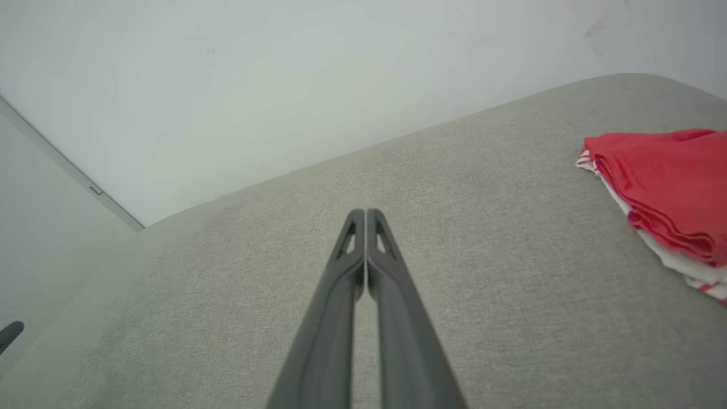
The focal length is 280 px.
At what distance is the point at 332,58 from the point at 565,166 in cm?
50.2

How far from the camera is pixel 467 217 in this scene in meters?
0.27

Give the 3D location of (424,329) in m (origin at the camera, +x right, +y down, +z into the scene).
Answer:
(0.013, 0.028, 0.059)

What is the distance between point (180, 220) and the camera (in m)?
0.60

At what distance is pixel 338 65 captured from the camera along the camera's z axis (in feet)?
1.99

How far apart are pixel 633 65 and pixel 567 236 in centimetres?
58.4

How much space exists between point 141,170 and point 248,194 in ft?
1.80

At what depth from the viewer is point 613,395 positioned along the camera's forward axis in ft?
0.48

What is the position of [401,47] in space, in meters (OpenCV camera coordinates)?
(0.081, -0.316, 0.571)

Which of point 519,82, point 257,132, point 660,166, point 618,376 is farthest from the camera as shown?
point 257,132

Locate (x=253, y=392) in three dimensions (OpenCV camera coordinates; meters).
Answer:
(-0.090, 0.160, 0.225)

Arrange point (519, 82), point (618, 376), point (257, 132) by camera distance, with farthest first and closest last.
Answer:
point (257, 132)
point (519, 82)
point (618, 376)

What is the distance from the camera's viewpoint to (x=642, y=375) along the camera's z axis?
0.478 feet

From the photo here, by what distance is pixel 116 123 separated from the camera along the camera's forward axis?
0.76 meters

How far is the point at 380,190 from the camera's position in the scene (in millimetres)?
362

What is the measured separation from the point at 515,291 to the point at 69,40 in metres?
1.04

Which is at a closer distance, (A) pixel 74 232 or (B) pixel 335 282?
(B) pixel 335 282

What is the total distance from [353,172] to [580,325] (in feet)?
1.08

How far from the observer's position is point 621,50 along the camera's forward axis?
0.52 metres

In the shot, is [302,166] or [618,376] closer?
[618,376]

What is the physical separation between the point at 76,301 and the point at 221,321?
42.7cm

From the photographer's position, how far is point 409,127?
67.0 cm

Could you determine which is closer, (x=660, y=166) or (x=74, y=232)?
(x=660, y=166)
